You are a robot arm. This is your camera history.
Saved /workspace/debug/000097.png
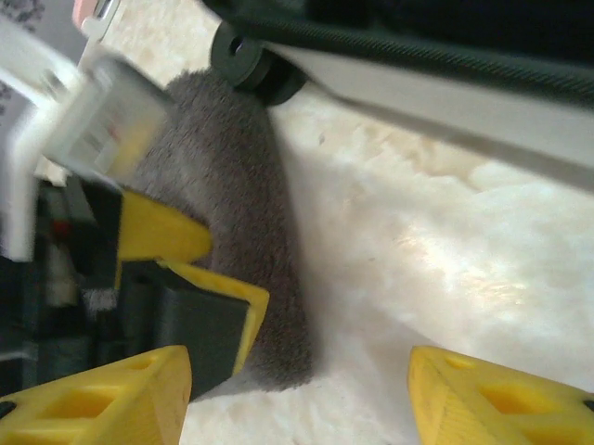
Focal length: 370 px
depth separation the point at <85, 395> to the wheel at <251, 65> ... 6.4 in
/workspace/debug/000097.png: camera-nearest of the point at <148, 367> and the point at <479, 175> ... the point at <148, 367>
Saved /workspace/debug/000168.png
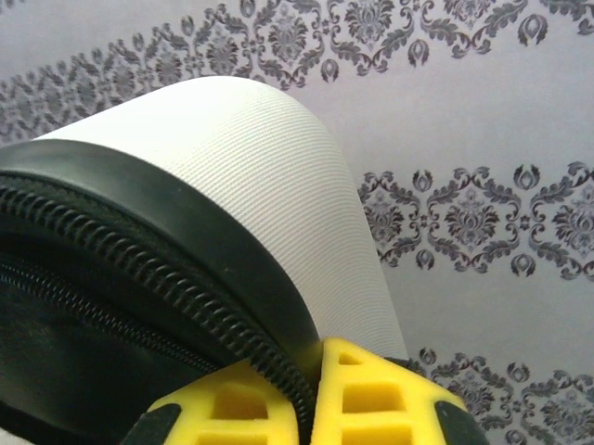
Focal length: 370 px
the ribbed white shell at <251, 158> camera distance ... 3.6 in
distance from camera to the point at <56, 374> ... 4.7 in
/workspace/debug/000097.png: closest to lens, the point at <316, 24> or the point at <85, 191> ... the point at <316, 24>
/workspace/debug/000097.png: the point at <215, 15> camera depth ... 6.6 in
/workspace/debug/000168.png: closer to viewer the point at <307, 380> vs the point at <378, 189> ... the point at <307, 380>
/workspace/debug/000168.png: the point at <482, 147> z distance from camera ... 8.7 in
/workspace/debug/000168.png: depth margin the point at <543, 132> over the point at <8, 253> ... 5.2 in
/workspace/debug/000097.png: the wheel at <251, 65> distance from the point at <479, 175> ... 6.0 in
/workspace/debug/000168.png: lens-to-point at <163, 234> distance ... 2.4 in
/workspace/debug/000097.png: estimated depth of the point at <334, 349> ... 8.6 in
